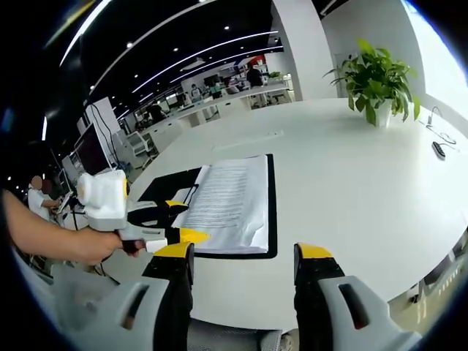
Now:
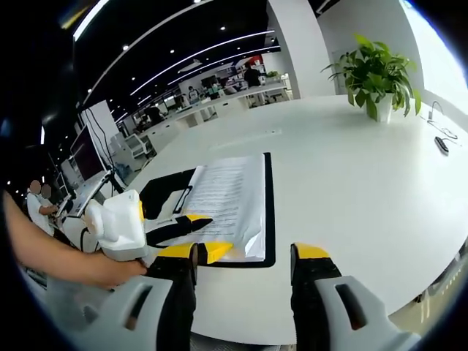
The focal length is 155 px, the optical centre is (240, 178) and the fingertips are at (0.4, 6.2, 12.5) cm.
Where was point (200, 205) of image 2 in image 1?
[207, 201]
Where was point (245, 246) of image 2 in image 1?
[249, 238]
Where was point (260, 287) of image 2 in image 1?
[263, 276]
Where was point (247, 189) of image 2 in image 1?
[251, 188]
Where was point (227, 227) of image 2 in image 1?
[231, 220]
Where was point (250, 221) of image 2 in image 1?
[253, 216]
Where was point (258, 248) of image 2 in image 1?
[261, 240]
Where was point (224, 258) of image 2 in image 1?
[229, 250]
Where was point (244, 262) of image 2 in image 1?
[248, 253]
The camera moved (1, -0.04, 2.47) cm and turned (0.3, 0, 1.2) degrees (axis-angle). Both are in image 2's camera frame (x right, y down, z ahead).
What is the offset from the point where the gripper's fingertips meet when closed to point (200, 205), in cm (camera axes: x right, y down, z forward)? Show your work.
Same point in image 1: (207, 201)
Lens distortion: small
Without the rotation = (207, 201) rotated by (-0.3, 0, -1.2) degrees = (207, 203)
Shift in x = 207 - 200 = 7 px, too small to triangulate
Depth by eye ≈ 32.5 cm
Right of the camera ≈ -8.6 cm
Down from the camera ≈ 5.7 cm
Offset = (right, down, depth) - fingertips = (-8.6, 5.7, 32.5) - (0.4, 6.2, 12.5) = (-9.0, -0.5, 20.0) cm
If I closed now, would that point be between the fingertips? no
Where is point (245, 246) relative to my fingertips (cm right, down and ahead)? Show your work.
Same point in image 1: (249, 238)
Lens distortion: small
Without the rotation = (249, 238) rotated by (-0.3, 0, -1.2) degrees = (250, 239)
Shift in y = 239 - 246 = -7 px, too small to triangulate
Depth by eye ≈ 21.2 cm
Right of the camera ≈ 0.8 cm
Down from the camera ≈ 9.9 cm
Offset = (right, down, depth) - fingertips = (0.8, 9.9, 21.2) - (0.4, 6.2, 12.5) = (0.4, 3.7, 8.7) cm
If I closed now, would that point be between the fingertips? no
